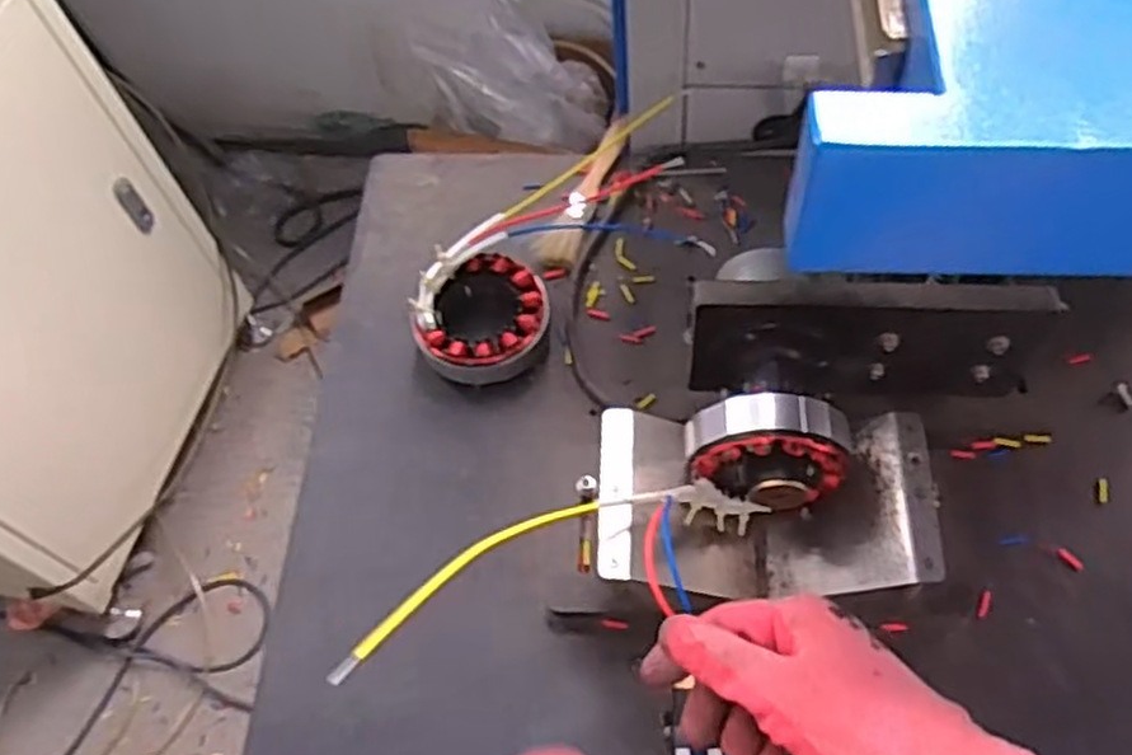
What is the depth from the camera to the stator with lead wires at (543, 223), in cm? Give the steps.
Opposite edges: (670, 95), (460, 385)
Real size parallel to the image plane: about 24.9 cm
Apparent size = sqrt((670 - 460)^2 + (385 - 95)^2) = 358 px
Focal length: about 910 px
Depth = focal length * real size / apparent size = 910 * 24.9 / 358 = 63.3 cm
